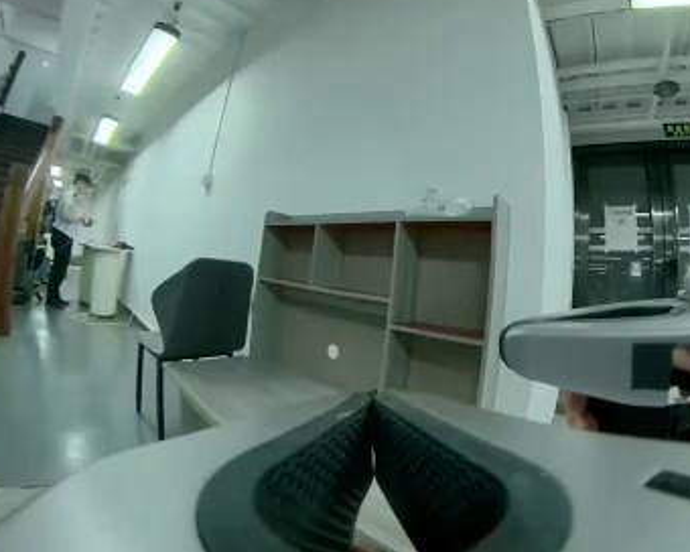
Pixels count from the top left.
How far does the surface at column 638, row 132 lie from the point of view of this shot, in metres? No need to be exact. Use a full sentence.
The surface at column 638, row 132 appears at a camera distance of 2.1 m.
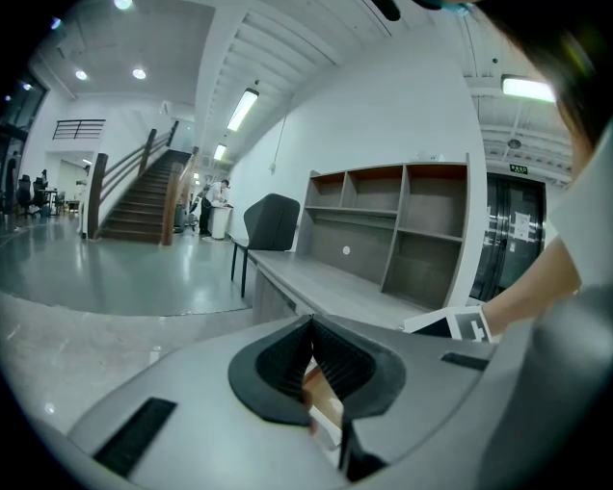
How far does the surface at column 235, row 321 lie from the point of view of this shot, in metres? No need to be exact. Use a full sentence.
The surface at column 235, row 321 appears at a camera distance of 0.8 m.
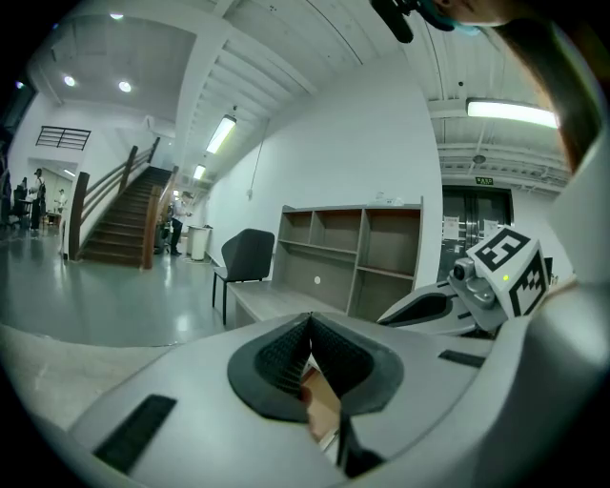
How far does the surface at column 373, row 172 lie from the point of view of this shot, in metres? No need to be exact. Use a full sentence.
The surface at column 373, row 172 appears at a camera distance of 0.7 m.
